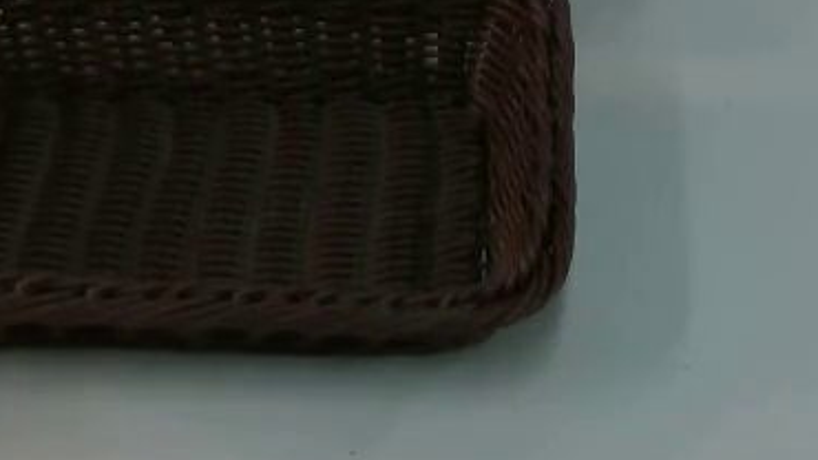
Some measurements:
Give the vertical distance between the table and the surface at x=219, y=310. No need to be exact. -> It's 57 millimeters up.
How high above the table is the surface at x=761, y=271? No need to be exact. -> It's 0 millimeters up.
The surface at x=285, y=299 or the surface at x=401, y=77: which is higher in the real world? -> The surface at x=285, y=299 is higher.
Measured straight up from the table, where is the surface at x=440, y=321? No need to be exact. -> It's 55 millimeters up.
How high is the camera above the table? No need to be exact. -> The camera is at 385 millimeters.
